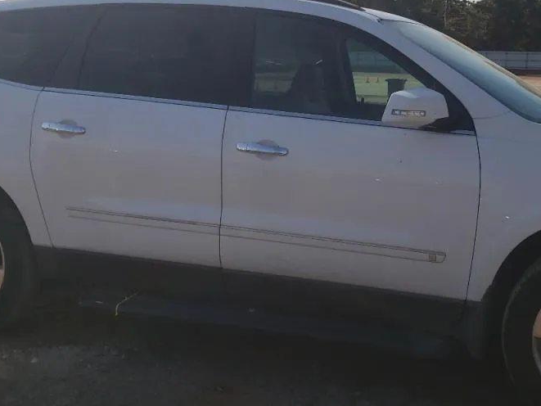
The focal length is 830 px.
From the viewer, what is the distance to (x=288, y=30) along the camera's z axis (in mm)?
4017

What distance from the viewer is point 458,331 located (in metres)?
3.61

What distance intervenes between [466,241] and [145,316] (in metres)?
1.59

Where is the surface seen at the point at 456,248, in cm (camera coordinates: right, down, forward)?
(79, 19, 351)

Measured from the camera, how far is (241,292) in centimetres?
394

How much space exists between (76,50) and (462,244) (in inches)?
88.4

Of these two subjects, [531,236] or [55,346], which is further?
[55,346]

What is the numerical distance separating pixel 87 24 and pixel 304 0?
1.18 m

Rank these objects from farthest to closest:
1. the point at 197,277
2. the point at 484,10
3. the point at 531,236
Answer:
the point at 484,10
the point at 197,277
the point at 531,236

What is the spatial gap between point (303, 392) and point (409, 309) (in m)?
0.65

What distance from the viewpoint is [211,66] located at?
4057mm

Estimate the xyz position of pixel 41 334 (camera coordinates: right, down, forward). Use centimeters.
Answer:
(-121, 69, 461)

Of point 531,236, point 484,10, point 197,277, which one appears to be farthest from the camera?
point 484,10

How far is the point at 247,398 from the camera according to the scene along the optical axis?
382 centimetres

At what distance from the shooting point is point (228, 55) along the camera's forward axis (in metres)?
4.05

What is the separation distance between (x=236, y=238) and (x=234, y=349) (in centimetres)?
82

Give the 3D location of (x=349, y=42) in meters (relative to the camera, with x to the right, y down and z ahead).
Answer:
(0.37, -0.77, 3.91)

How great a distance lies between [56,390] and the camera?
390 centimetres

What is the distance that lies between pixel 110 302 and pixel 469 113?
6.48 feet

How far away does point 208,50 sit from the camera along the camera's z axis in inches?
161

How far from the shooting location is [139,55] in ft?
13.9

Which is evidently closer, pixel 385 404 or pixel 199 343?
pixel 385 404

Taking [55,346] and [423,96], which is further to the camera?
[55,346]
